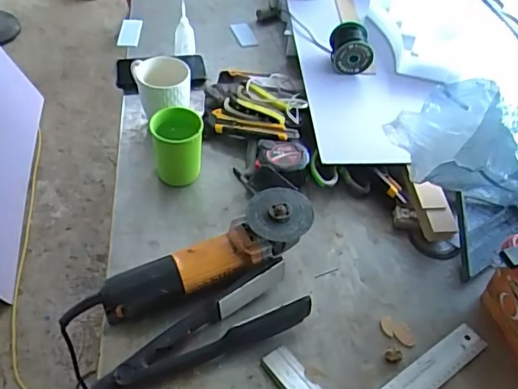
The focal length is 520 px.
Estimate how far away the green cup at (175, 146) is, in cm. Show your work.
Endpoints: (175, 106), (175, 186)
Physical size: about 12.4 cm
Size in the image = 186 - 106 = 80 px
Distance = focal length * physical size / size in the image = 520 * 12.4 / 80 = 80.6 cm
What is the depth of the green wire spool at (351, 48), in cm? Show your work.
Endpoints: (351, 21), (351, 74)
Physical size: about 9.7 cm
Size in the image = 74 - 21 = 53 px
Distance = focal length * physical size / size in the image = 520 * 9.7 / 53 = 95.2 cm
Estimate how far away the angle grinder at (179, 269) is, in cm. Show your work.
Endpoints: (64, 325), (299, 191)
Physical size: about 34.5 cm
Size in the image = sqrt((299 - 64)^2 + (325 - 191)^2) = 271 px
Distance = focal length * physical size / size in the image = 520 * 34.5 / 271 = 66.2 cm
